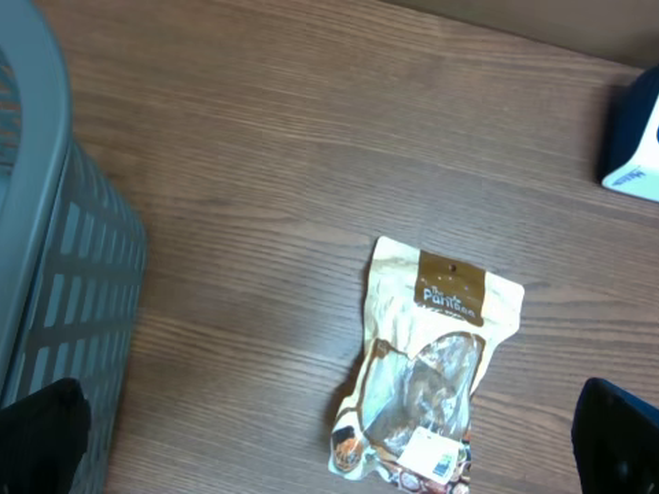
Relative to the gripper's fingertips, the grey slatted basket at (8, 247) is positioned 10.4 cm to the left, 0.5 cm up and 6.7 cm forward.
Relative to my fingers, the snack bag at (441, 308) is on my right.
In camera coordinates, the snack bag has a depth of 41.1 cm.
